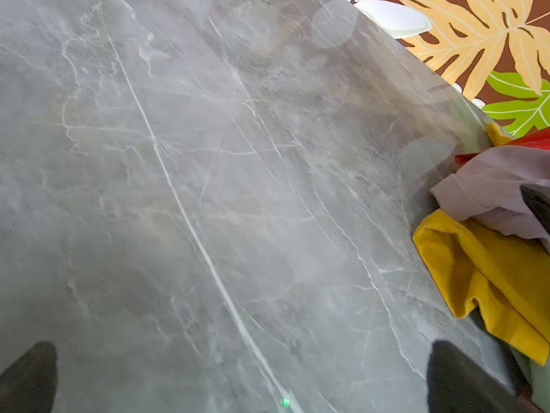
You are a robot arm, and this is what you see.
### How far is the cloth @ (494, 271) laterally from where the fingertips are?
About 196 millimeters right, I think.

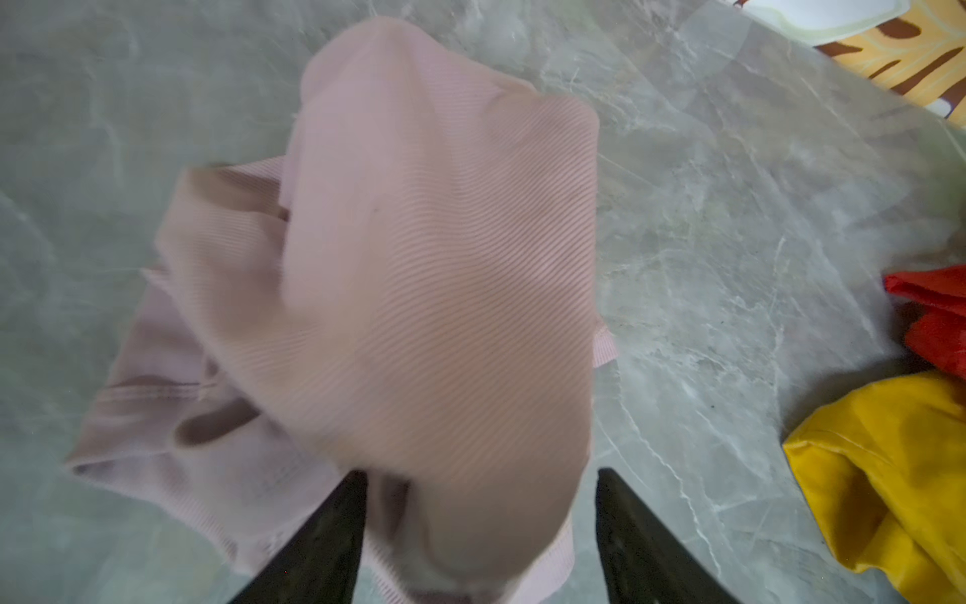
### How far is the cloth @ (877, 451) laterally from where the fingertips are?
About 206 millimeters right, I think.

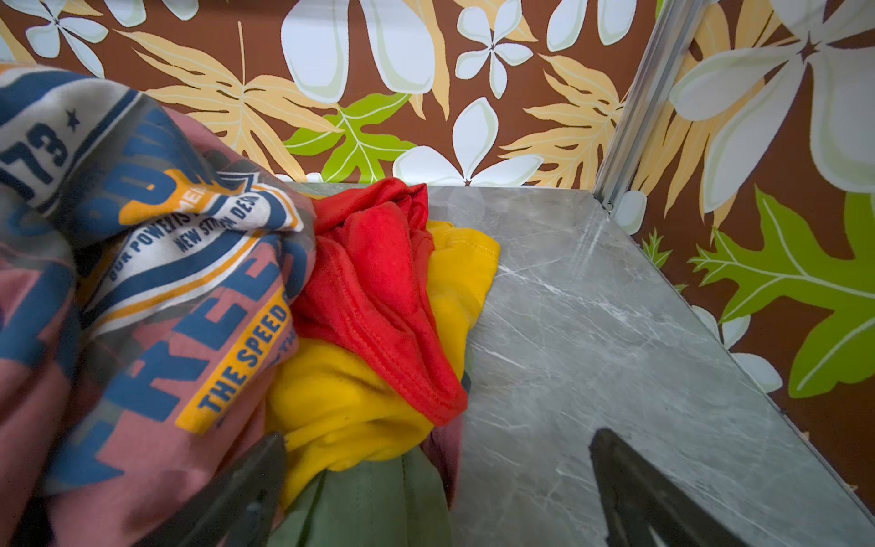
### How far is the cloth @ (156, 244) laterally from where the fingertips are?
About 104 millimeters left, I think.

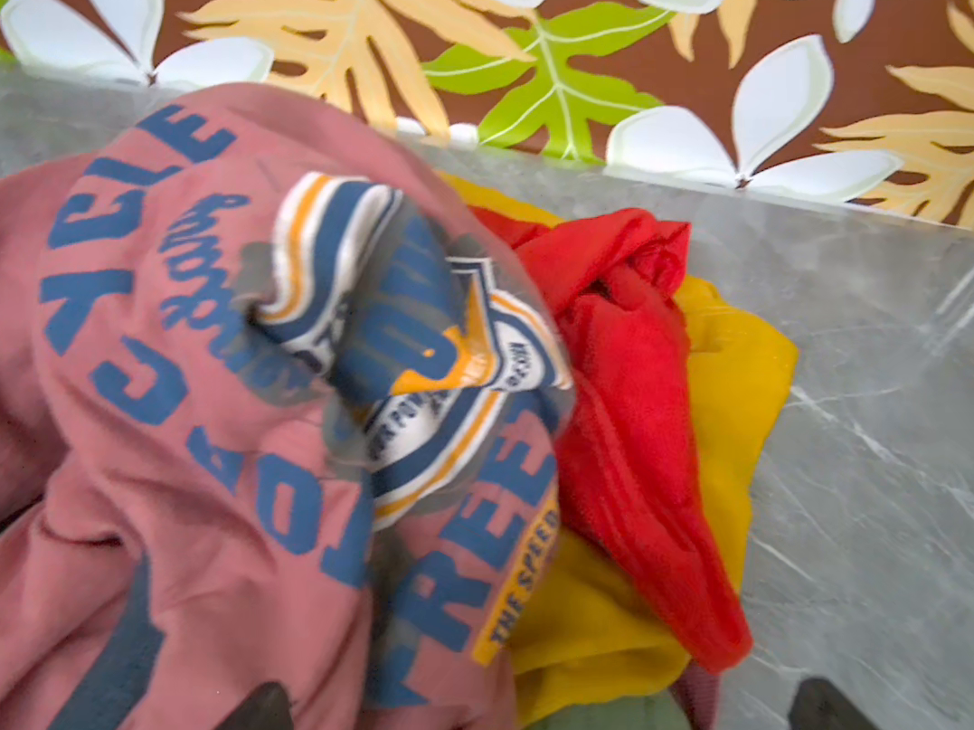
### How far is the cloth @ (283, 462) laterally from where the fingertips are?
About 61 millimeters left, I think.

